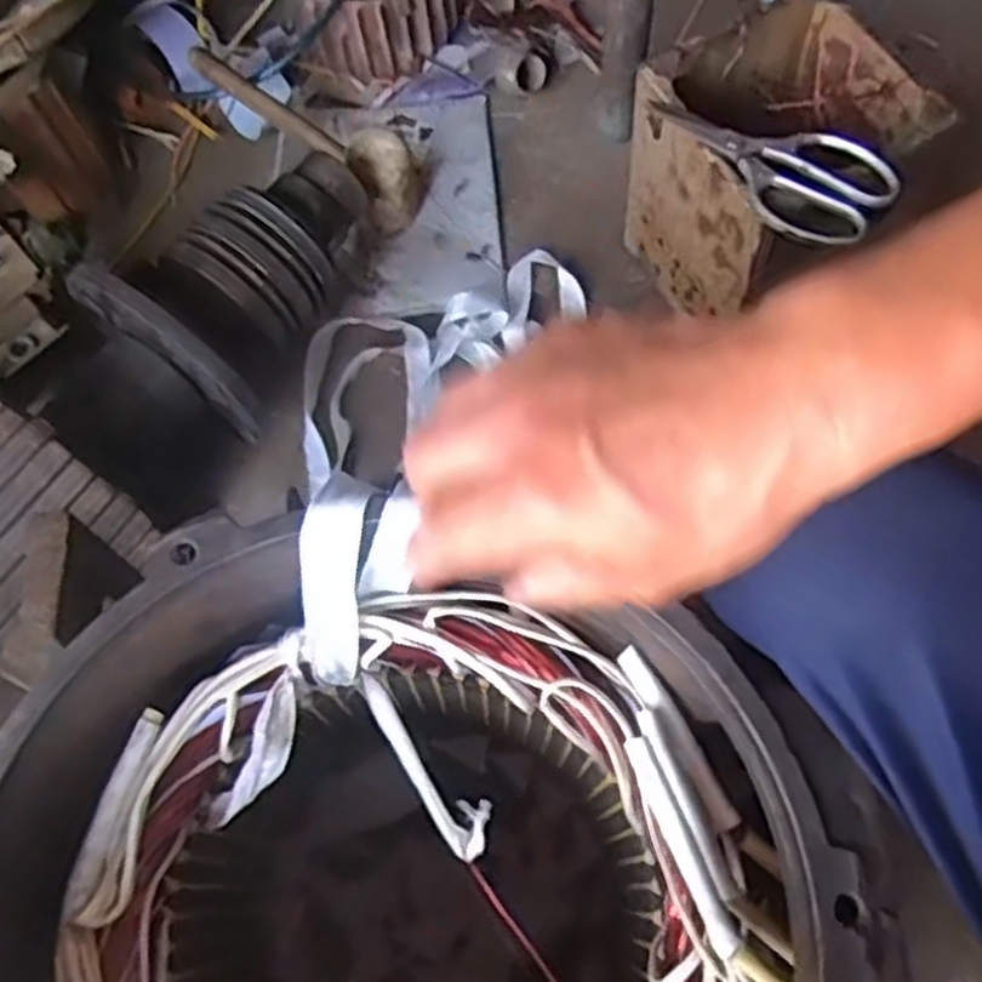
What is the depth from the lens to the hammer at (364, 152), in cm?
102.1
